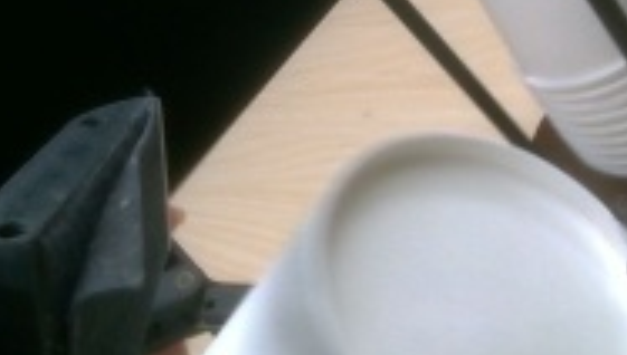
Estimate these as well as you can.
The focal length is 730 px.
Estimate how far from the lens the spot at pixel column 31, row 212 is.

6.7 centimetres

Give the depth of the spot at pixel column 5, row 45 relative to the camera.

123.6 centimetres

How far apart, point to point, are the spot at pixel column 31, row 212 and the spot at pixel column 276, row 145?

41.6 centimetres

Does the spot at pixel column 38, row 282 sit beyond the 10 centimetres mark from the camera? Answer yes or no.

no

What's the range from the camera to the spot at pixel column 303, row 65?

55.5 centimetres

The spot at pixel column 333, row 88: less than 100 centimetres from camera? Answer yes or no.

yes

